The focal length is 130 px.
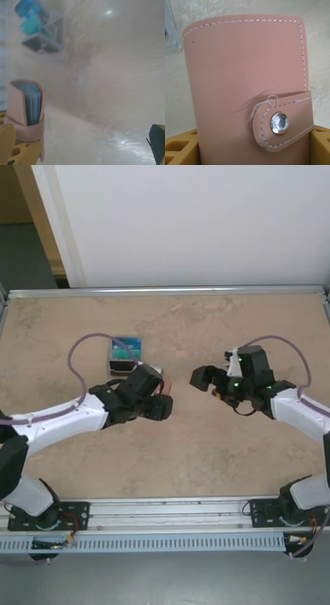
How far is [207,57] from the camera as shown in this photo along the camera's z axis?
6.1cm

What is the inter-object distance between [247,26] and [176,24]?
159 mm

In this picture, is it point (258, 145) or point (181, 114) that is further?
point (181, 114)

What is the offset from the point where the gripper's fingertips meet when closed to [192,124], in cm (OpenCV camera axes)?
(-7.3, 1.7, 7.2)

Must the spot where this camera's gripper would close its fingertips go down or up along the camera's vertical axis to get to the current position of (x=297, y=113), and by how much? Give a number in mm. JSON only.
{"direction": "up", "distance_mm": 19}

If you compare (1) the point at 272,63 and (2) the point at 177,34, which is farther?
(2) the point at 177,34

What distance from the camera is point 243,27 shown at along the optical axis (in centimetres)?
6.1

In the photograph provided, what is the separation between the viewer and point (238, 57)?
5.9 centimetres

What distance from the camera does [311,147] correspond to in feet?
0.246

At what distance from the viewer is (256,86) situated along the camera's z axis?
0.195 feet

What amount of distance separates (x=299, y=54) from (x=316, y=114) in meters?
0.150

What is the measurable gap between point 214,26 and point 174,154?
60mm

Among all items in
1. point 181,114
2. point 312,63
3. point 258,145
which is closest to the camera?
point 258,145

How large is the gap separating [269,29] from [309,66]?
0.155 m

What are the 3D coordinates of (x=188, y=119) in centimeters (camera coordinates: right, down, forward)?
(-7.1, 4.4, 16.6)

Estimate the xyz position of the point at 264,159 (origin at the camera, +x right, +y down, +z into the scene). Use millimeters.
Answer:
(8, 35, 60)

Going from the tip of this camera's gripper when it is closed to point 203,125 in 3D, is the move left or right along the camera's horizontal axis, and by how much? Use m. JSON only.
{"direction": "left", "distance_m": 0.027}

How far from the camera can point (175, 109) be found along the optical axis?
0.546 ft

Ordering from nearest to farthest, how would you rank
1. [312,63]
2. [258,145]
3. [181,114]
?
[258,145] → [181,114] → [312,63]

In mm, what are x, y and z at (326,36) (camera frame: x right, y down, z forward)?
(126, -73, 204)

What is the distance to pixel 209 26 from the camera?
63 mm

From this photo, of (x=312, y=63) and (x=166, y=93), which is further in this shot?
(x=312, y=63)

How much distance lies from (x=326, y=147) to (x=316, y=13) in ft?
0.716

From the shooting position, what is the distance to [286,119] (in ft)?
0.190

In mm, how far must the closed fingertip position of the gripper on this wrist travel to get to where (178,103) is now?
117

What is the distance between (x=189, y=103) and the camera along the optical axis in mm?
169

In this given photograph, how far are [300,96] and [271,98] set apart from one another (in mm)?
16
